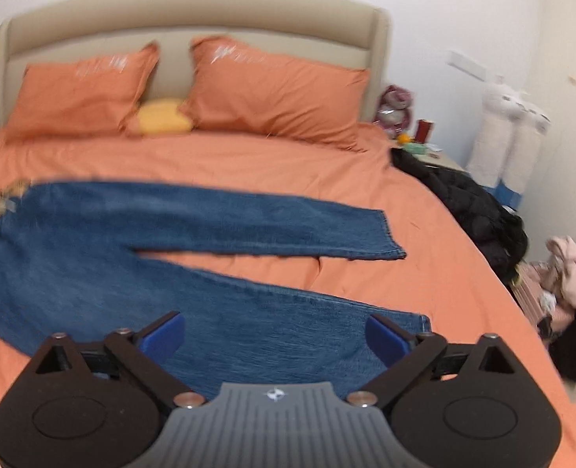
What's the camera depth reading for the black jacket at (469, 212)? Measure in m. Just the number.

0.988

Quick one: depth of the small yellow cushion at (162, 118)? Measure in m. Just the number.

0.914

If I'm looking through this camera, how far away is the cluttered nightstand at (418, 138)? Measure in m. Just the number.

1.363

What distance separates the jeans at (162, 263) from the camera? Measure in m. Just the number.

0.444

Which object has the greater depth, the surface at (495, 166) or the surface at (316, 10)?

surface at (495, 166)

Depth-wise, which is further back, the surface at (328, 376) or the beige headboard at (186, 32)?

beige headboard at (186, 32)

